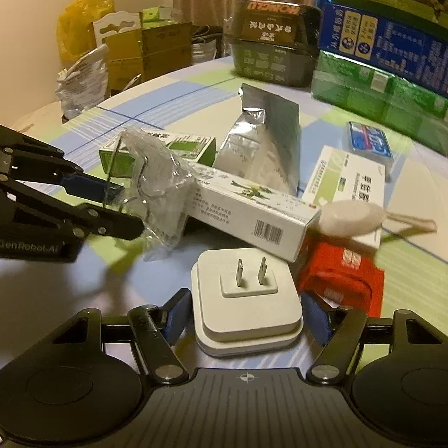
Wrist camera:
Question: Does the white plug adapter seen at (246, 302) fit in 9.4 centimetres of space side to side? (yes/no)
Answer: Yes.

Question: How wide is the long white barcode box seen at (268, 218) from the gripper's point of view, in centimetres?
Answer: Around 3.7 centimetres across.

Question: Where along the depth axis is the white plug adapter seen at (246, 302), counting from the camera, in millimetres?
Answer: About 126 millimetres from the camera.

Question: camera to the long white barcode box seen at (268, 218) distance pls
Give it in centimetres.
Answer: 15.6 centimetres.

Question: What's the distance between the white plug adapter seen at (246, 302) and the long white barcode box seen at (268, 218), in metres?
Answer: About 0.053 metres.

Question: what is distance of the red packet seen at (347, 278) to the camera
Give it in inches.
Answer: About 6.4 inches.

